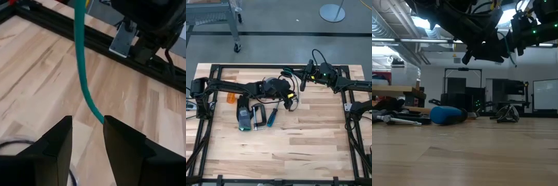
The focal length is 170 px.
- camera-to-spot at [160, 110] distance (cm): 40
- measured depth of the spot at [148, 54] (cm): 43
- depth to the spot at [149, 131] (cm): 35
- the spot at [151, 122] distance from lens (cm): 37
- direct distance the spot at [19, 149]–the spot at [98, 161] (cm): 13
- shallower of the spot at [98, 161] and the spot at [54, 149]: spot at [54, 149]
